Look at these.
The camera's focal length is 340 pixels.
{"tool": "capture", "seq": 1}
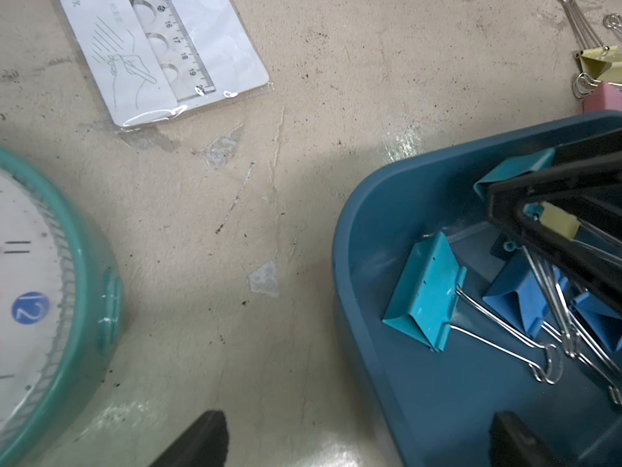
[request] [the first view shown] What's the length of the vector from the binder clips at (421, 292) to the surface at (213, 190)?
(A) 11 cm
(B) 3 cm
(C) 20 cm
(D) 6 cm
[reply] A
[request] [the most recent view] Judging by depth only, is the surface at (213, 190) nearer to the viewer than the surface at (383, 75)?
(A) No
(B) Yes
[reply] B
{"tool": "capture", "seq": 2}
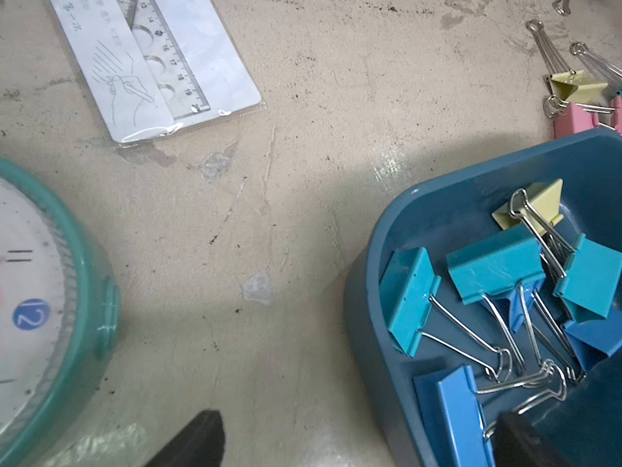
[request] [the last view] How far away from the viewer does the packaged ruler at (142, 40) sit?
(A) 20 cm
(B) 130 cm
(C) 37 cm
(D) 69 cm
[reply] A
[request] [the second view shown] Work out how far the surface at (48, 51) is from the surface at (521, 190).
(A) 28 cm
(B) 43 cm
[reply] A
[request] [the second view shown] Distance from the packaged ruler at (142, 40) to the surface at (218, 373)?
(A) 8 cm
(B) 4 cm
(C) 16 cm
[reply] C
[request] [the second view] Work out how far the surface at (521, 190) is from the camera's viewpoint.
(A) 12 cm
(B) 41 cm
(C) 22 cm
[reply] C
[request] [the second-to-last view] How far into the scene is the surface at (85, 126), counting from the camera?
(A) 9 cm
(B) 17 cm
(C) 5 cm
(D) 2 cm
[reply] B
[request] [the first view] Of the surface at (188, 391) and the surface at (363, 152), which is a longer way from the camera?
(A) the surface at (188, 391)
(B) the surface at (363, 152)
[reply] B
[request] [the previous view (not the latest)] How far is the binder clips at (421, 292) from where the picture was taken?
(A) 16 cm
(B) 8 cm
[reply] A
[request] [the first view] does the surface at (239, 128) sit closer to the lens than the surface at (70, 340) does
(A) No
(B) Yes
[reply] A
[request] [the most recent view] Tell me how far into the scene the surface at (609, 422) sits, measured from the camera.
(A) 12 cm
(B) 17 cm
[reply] B
